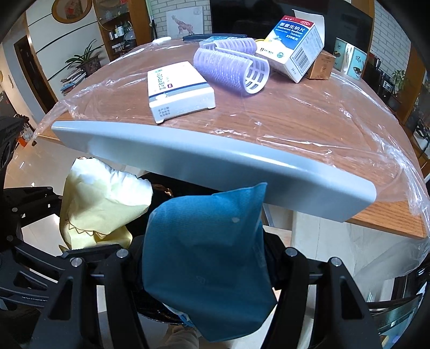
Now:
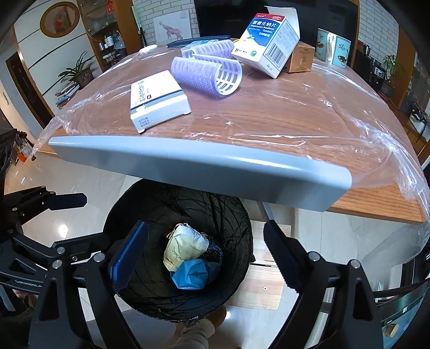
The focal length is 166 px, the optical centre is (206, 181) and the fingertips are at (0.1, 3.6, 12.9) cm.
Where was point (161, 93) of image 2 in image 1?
[184, 83]
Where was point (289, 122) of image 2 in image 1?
[314, 129]
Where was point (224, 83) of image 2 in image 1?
[248, 81]
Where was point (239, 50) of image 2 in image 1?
[264, 49]
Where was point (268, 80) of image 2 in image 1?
[290, 84]
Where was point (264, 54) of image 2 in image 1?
[290, 57]
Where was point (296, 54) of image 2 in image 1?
[318, 61]
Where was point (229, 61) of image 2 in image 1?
[257, 59]
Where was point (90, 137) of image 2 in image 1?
[100, 123]
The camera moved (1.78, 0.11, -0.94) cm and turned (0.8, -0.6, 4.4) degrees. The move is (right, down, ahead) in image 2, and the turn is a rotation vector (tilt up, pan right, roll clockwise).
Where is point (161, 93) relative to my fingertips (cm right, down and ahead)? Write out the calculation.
Match in image 1: (184, 83)
Lens distortion: too large to triangulate
Estimated depth ≈ 13.6 cm
Right of the camera ≈ -4.2 cm
Down from the camera ≈ -8.2 cm
Offset = (right, down, depth) − fingertips = (-4.2, -8.2, 13.6) − (0.1, 3.6, 12.9) = (-4.3, -11.8, 0.7) cm
Between the fingers? no
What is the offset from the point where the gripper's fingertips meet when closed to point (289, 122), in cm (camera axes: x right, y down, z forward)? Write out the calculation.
Match in image 1: (314, 129)
Lens distortion: too large to triangulate
Estimated depth ≈ 11.9 cm
Right of the camera ≈ 6.9 cm
Down from the camera ≈ -4.9 cm
Offset = (right, down, depth) − fingertips = (6.9, -4.9, 11.9) − (0.1, 3.6, 12.9) = (6.8, -8.5, -1.0) cm
Between the fingers? no
